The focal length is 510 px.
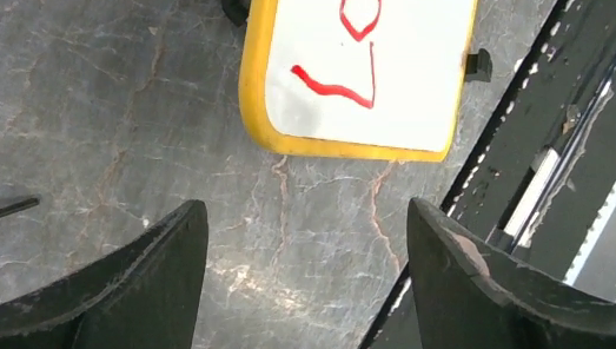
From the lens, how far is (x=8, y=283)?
0.893ft

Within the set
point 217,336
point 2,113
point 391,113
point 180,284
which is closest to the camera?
point 180,284

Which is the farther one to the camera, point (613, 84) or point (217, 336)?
point (613, 84)

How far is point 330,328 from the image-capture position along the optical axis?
33.3 centimetres

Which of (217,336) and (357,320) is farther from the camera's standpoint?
(357,320)

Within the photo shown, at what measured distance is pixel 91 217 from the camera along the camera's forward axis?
0.280 meters

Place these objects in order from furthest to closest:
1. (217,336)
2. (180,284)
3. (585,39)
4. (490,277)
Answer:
1. (585,39)
2. (217,336)
3. (180,284)
4. (490,277)

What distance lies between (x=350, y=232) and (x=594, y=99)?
0.211 metres

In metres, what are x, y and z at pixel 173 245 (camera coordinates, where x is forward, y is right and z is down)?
(0.112, -0.029, 0.015)

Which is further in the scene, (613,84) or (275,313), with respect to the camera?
(613,84)

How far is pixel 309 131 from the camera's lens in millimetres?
162

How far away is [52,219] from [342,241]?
168mm

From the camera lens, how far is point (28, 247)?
10.72 inches

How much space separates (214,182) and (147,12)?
101mm

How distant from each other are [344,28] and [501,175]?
23.0 centimetres

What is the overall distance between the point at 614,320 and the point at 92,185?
0.263 meters

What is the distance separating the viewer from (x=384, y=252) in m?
0.337

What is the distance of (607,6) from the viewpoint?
0.364m

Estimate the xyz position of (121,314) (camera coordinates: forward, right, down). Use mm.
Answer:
(83, -30, 22)

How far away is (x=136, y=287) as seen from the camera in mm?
89

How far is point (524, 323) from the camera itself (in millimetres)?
68

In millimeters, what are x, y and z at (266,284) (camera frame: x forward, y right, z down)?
(316, -25, 67)

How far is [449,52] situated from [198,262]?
0.196 meters
